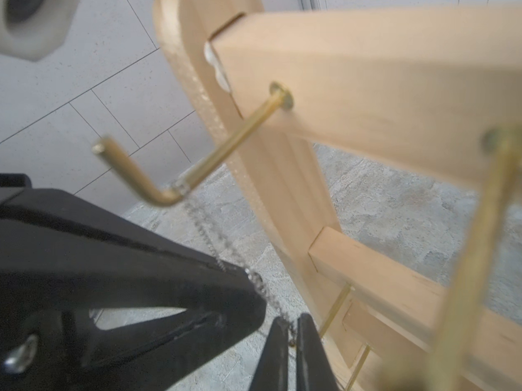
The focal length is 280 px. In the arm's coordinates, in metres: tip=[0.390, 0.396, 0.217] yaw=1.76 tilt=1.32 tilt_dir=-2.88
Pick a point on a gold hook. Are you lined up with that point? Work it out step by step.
Gold hook: pixel (135, 174)
Going straight down, the gripper lands at: (292, 326)
Gap right in the picture ~ -0.003 m
Gap up in the picture ~ -0.006 m, ignoring height (the point only appears above the landing spot because of the viewpoint)
Picture right, in the arm's axes = (cos(yaw), sin(yaw)) = (cos(1.76), sin(1.76)) = (-0.188, 0.982)
Picture up, in the arm's axes = (-sin(yaw), cos(yaw)) = (-0.982, -0.188)
Move = gap right * picture right + gap up * picture up = -0.003 * (-0.188, 0.982) + (-0.006) * (-0.982, -0.188) = (0.006, -0.002) m
Goal = tip + move = (0.390, 0.396) + (0.006, -0.002) = (0.396, 0.394) m
Length of the move = sqrt(0.006**2 + (-0.002)**2) = 0.006 m
Lined up (within 0.02 m)? 0.006 < 0.02, so yes
